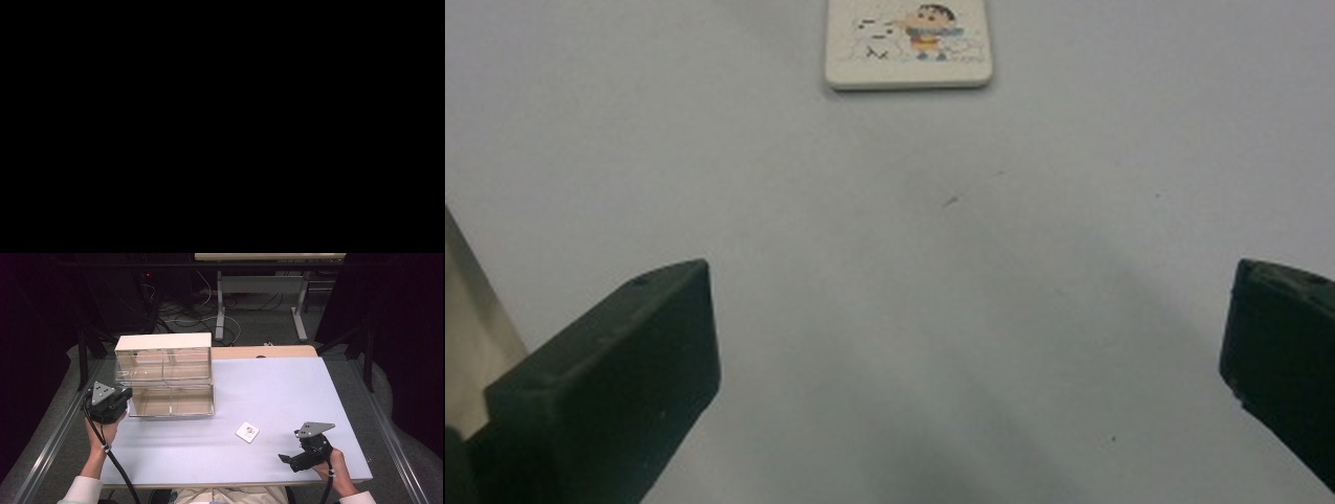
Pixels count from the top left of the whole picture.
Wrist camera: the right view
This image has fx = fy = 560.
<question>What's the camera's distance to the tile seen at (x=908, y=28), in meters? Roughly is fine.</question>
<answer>The distance between the lens and the tile seen at (x=908, y=28) is 0.20 meters.</answer>
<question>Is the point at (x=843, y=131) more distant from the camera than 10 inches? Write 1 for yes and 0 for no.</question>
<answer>0</answer>
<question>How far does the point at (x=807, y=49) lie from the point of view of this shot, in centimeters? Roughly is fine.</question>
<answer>The point at (x=807, y=49) appears at a camera distance of 20 centimeters.</answer>
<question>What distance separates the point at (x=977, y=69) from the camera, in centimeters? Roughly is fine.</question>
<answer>The distance between the lens and the point at (x=977, y=69) is 19 centimeters.</answer>
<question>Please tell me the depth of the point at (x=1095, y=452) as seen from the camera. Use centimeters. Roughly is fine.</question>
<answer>The point at (x=1095, y=452) appears at a camera distance of 14 centimeters.</answer>
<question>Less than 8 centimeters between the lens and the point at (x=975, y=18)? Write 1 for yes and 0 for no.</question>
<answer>0</answer>
